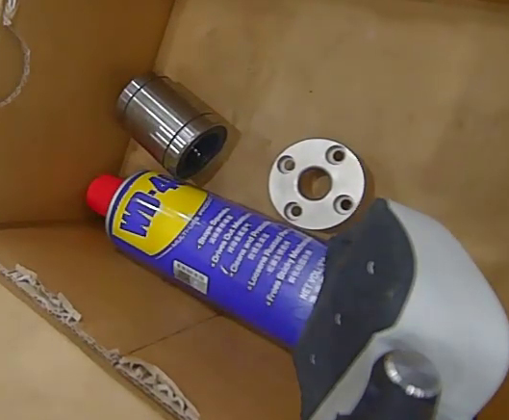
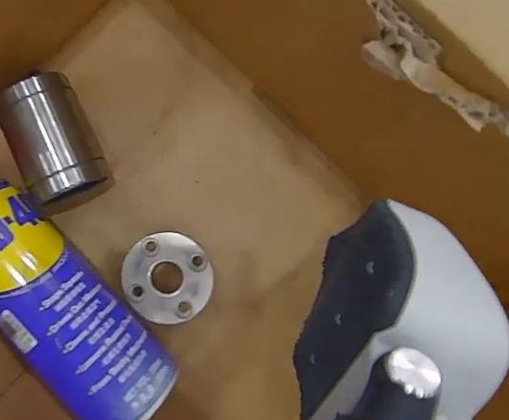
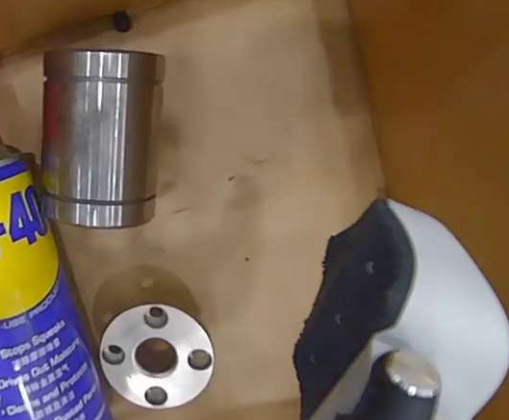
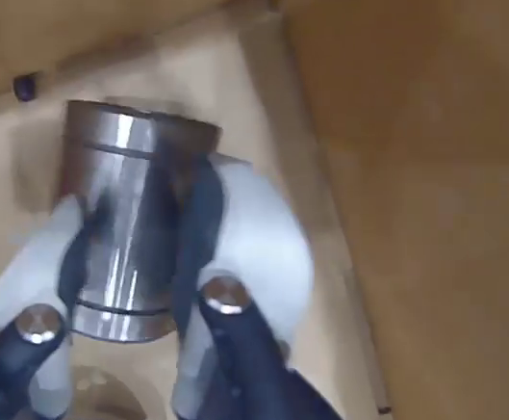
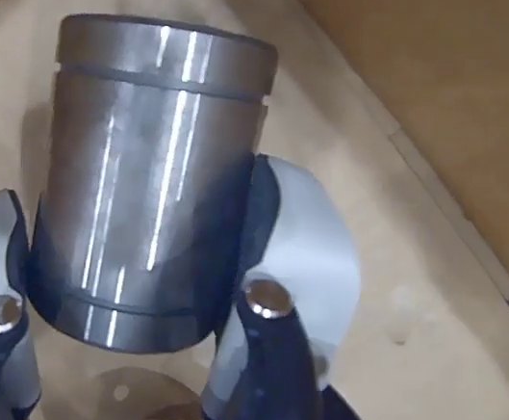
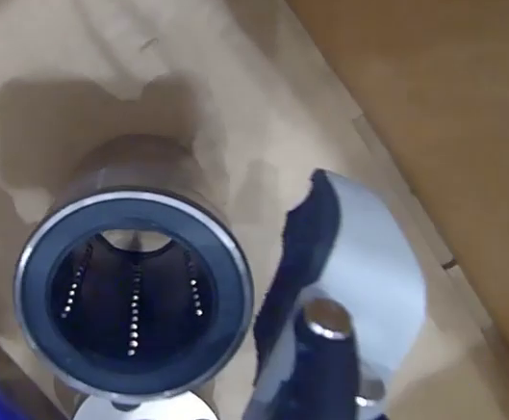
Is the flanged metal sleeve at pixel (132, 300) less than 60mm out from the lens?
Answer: no
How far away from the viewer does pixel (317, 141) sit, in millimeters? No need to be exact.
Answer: 163
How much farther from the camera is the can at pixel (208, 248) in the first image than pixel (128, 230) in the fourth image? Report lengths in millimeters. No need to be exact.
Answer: 155
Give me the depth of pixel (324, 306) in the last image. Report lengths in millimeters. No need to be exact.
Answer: 87
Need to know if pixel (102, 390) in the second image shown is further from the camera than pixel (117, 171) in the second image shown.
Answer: no
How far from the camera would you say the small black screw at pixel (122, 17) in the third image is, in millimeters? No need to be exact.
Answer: 196
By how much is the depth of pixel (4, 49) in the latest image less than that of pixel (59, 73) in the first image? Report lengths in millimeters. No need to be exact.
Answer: 153
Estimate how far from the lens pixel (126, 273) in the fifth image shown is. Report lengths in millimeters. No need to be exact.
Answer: 91
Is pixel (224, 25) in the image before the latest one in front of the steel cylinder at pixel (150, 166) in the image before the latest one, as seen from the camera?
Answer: no
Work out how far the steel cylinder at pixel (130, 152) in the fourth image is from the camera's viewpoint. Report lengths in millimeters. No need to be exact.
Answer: 125
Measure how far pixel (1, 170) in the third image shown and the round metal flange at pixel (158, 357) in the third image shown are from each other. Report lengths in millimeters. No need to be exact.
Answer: 120
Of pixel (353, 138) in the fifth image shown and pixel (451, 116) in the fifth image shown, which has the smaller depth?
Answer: pixel (451, 116) in the fifth image shown
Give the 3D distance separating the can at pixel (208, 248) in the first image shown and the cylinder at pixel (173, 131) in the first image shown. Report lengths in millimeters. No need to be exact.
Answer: 84
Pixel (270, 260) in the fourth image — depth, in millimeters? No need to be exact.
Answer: 95
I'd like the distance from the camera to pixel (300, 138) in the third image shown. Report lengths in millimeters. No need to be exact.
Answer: 231
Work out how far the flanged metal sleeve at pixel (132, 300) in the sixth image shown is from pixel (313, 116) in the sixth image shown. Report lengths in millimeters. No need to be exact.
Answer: 84
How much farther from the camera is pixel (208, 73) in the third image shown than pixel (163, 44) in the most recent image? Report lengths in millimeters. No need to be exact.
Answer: 74
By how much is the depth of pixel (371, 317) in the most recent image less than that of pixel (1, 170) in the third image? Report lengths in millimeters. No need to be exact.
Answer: 73
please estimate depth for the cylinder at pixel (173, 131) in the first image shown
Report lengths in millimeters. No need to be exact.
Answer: 308
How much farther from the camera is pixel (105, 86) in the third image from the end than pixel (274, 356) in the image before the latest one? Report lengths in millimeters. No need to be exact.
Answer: 85
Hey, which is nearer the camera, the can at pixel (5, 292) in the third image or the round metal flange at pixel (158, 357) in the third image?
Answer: can
